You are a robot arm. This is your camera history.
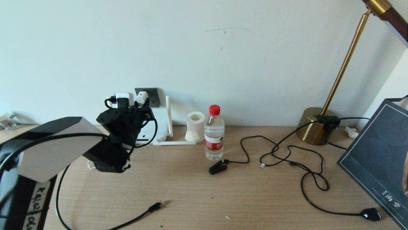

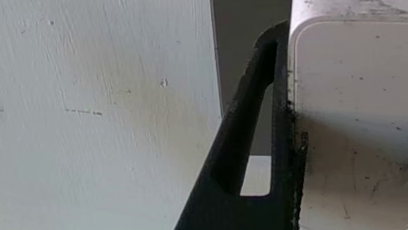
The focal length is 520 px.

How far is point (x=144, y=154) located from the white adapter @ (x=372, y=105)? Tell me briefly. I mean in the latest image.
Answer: Roughly 5.3 inches.
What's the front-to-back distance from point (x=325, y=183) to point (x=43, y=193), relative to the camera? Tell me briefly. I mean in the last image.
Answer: By about 5.1 inches.
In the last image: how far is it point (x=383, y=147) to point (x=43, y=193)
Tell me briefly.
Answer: approx 6.9 inches
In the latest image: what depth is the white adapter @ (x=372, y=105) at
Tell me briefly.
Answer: I'd say 3.8 inches.
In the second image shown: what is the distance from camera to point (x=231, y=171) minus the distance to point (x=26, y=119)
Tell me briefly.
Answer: That's about -5.0 inches.
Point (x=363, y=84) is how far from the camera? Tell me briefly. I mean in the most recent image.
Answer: Looks like 3.7 inches.
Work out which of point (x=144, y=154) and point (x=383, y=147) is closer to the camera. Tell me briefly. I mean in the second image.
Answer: Point (x=383, y=147) is closest.
